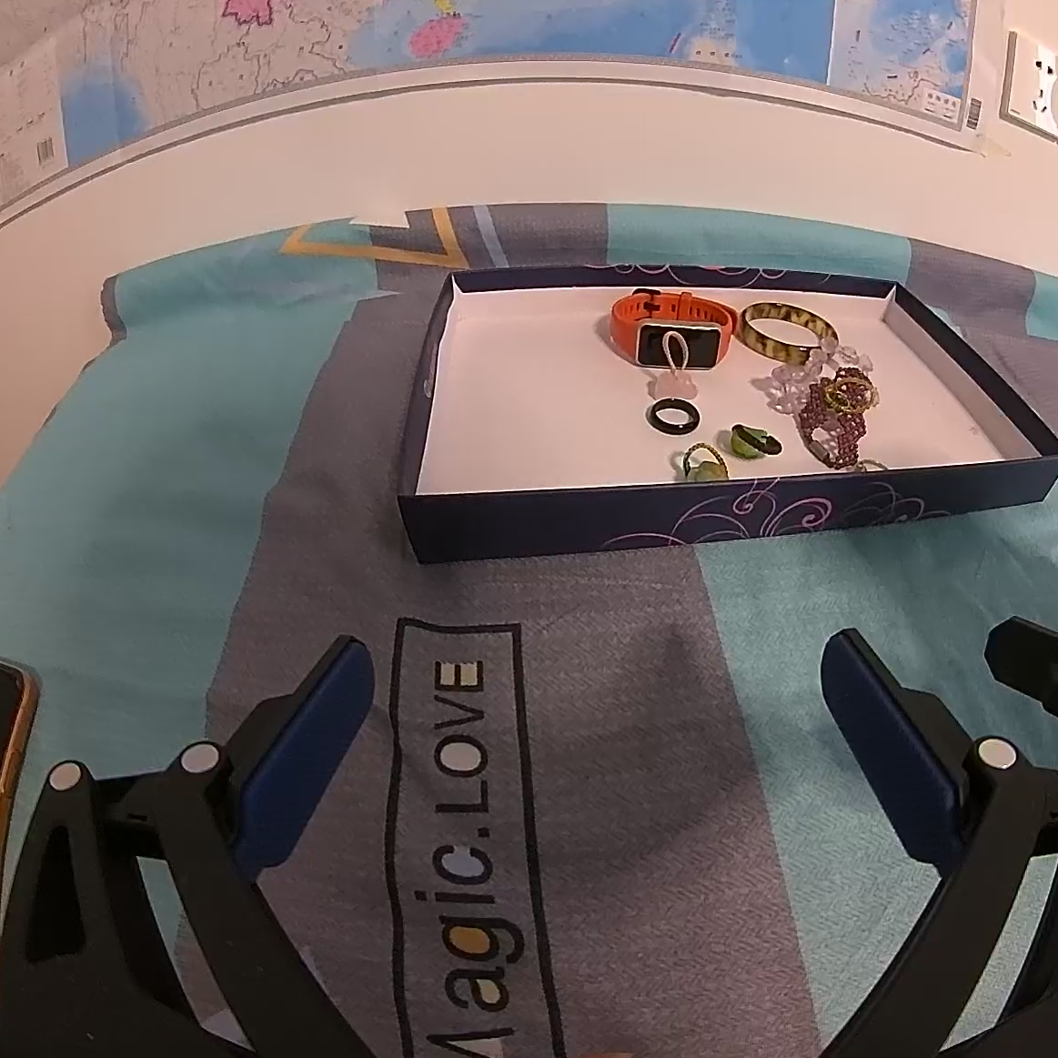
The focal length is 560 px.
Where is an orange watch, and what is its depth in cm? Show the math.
Pixel: (709, 330)
Edges: (610, 324), (731, 335)
Size in the image = sqrt((731 - 610)**2 + (335 - 324)**2) = 121 px
True size ~ 6.2 cm
Depth = focal length * true size / size in the image = 560 * 6.2 / 121 = 28.7 cm
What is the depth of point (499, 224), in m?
0.357
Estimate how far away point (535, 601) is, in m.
0.179
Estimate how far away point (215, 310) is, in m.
0.351
